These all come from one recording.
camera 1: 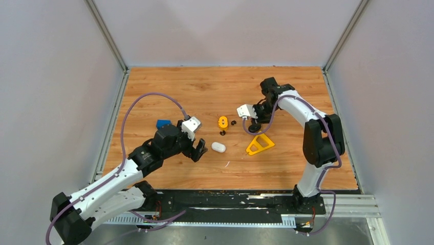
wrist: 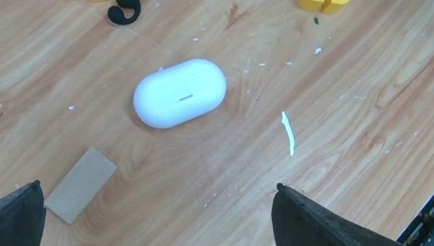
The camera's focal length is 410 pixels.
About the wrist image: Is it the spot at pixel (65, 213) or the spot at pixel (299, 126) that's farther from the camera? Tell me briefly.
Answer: The spot at pixel (299, 126) is the farther one.
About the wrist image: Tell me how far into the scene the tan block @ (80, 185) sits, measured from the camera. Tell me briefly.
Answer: About 26 cm.
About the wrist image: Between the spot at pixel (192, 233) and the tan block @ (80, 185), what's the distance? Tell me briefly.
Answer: Close to 8 cm.
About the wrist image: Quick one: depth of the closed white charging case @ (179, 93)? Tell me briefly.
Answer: Its depth is about 28 cm.
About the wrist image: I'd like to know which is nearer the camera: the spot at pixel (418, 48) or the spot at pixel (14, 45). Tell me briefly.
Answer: That's the spot at pixel (14, 45).
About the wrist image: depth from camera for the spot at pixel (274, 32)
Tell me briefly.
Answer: Roughly 33 cm from the viewpoint.
